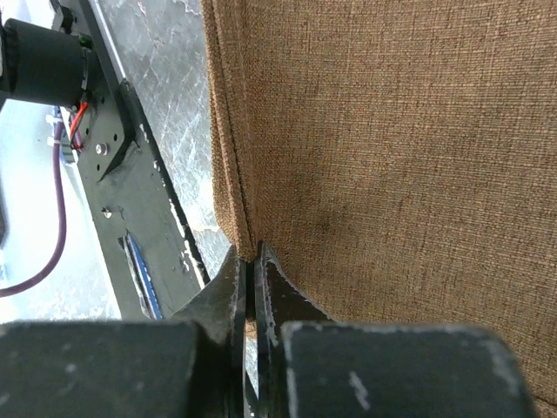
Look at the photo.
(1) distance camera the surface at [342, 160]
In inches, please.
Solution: The surface at [342, 160] sits about 6 in away.
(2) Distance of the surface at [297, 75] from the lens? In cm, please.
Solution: Roughly 15 cm from the viewpoint.
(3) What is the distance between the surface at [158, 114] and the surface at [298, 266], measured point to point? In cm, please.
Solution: About 17 cm.
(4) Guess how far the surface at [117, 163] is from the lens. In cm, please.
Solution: Roughly 31 cm from the viewpoint.
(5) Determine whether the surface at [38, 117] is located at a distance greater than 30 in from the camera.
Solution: no
